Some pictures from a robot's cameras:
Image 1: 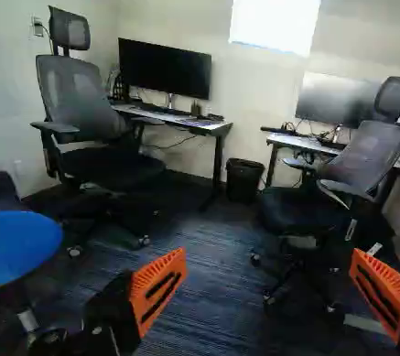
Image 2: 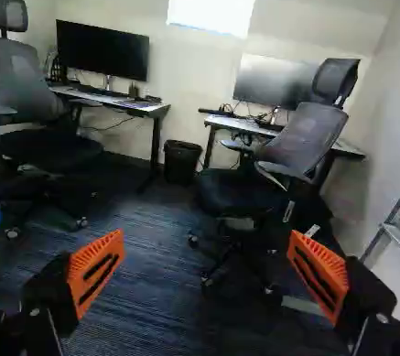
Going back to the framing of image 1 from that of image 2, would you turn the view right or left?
left
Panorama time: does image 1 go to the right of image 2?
no
